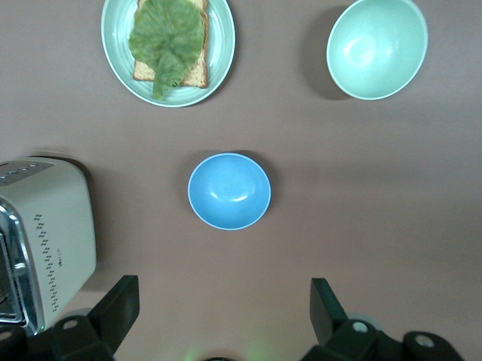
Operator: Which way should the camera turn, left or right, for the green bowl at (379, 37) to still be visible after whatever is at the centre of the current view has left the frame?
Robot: Right.
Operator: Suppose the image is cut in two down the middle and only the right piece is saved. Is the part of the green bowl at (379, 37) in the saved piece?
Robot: Yes.
